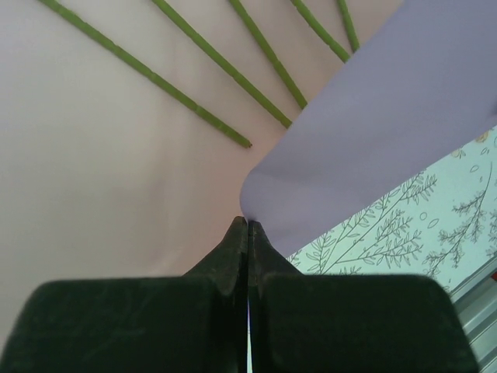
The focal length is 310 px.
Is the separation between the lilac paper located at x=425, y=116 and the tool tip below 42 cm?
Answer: yes
